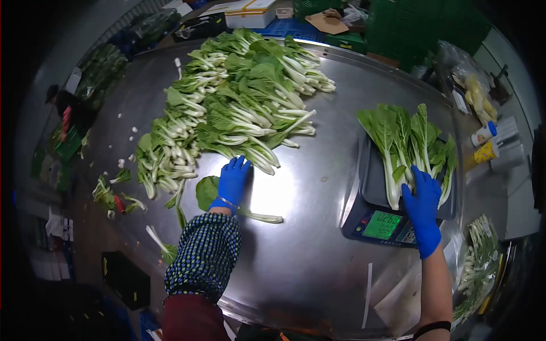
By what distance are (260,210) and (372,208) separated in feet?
1.050

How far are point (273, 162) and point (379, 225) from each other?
34.8 centimetres

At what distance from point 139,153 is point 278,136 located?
1.845ft

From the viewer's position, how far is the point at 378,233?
39.4cm

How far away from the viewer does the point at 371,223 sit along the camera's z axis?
387 mm

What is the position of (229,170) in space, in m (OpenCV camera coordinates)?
(-0.132, 0.006, 0.445)

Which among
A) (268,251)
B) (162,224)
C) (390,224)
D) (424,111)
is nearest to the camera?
(424,111)

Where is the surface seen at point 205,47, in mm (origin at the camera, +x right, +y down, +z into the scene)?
(-329, -536, 581)

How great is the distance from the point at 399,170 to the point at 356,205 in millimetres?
138

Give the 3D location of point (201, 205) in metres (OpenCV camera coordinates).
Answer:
(-0.237, 0.113, 0.488)

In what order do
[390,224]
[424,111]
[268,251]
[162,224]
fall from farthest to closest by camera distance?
[162,224] → [268,251] → [390,224] → [424,111]

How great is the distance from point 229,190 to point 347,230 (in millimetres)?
326

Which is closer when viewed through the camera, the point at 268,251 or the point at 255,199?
the point at 268,251

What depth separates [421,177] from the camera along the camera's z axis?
0.271 m

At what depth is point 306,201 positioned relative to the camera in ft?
1.599

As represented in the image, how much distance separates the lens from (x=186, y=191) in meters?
0.520

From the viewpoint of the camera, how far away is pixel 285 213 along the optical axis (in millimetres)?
486

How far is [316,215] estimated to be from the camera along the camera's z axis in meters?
0.472

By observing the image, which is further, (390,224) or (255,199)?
(255,199)

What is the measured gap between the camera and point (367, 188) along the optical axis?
35.4cm

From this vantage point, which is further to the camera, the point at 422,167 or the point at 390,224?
the point at 390,224

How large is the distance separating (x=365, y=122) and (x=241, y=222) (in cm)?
43.4

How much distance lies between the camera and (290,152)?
53.7cm
